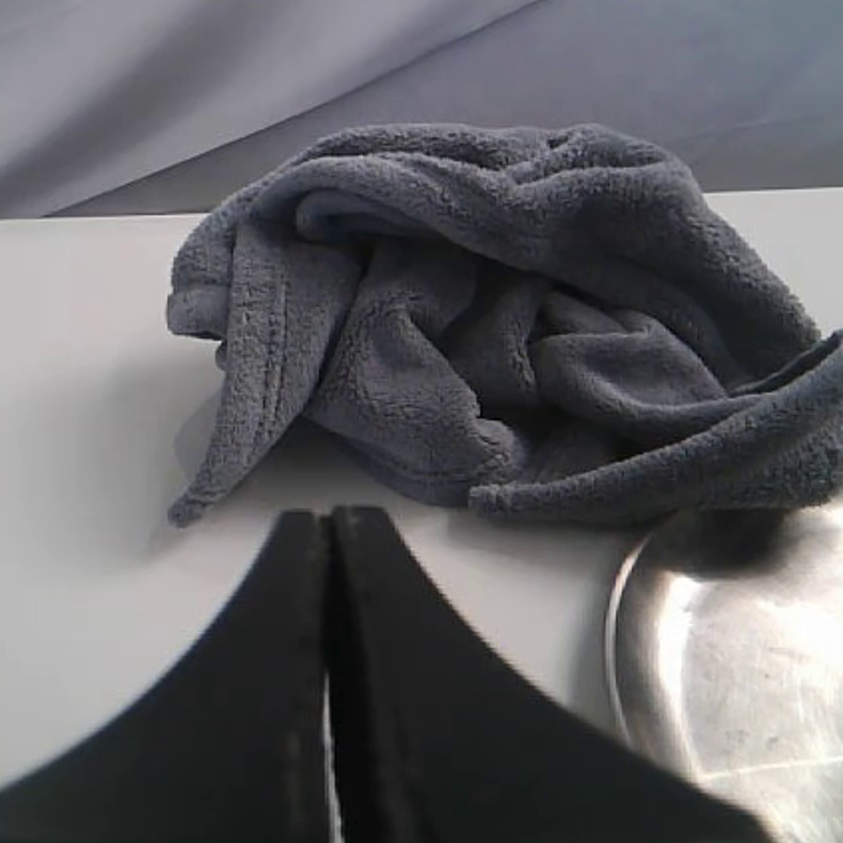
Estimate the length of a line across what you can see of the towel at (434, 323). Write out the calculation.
True size ≈ 28.9 cm
Opposite edges: (168, 323), (814, 323)
Size in pixels = 814 − 168 = 646 px
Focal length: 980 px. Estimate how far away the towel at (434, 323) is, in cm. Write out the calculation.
Distance = focal length × true size / size in pixels = 980 × 28.9 / 646 = 43.8 cm
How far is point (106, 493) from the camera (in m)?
0.43
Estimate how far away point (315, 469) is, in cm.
43.9
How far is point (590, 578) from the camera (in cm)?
36.9
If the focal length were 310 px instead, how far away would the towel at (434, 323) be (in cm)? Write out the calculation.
Distance = focal length × true size / size in pixels = 310 × 28.9 / 646 = 13.9 cm
